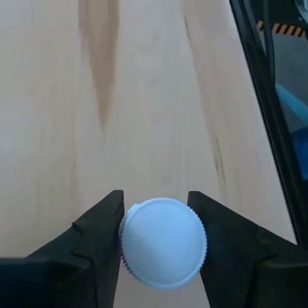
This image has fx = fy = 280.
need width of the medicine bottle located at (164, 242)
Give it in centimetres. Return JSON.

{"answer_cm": 2.6}

